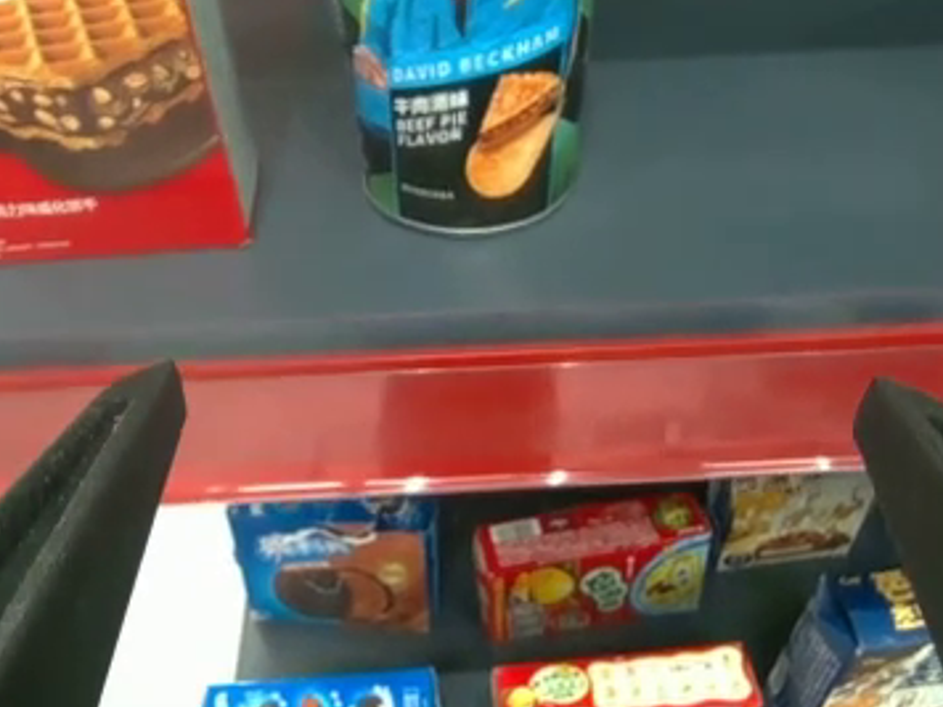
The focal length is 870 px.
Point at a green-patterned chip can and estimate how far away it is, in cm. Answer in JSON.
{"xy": [462, 83], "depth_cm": 21.5}
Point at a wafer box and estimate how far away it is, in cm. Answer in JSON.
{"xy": [41, 96], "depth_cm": 20.8}
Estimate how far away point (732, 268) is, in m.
0.236
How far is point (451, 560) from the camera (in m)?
0.596
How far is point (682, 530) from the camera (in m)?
0.537
